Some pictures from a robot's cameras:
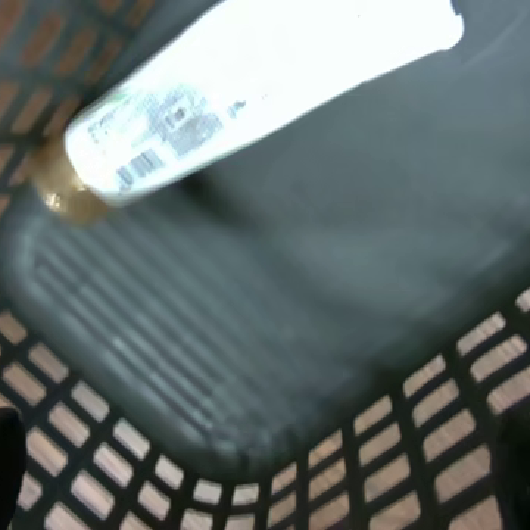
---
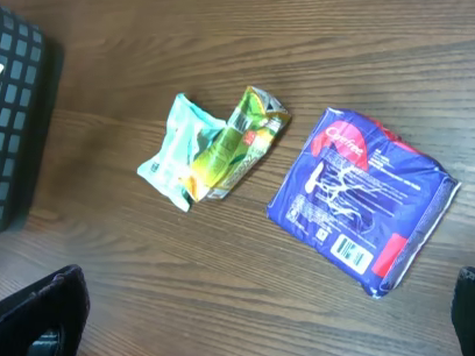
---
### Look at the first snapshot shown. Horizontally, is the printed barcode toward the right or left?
Left.

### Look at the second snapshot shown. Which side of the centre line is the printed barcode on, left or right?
Right.

